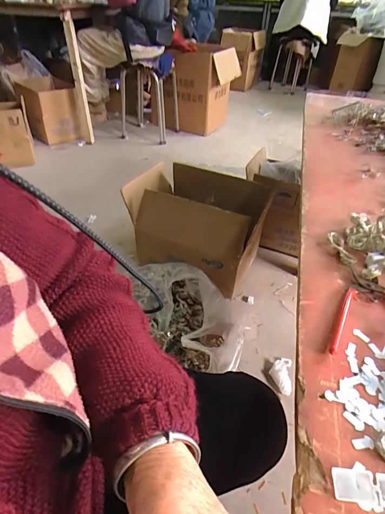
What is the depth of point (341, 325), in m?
0.341
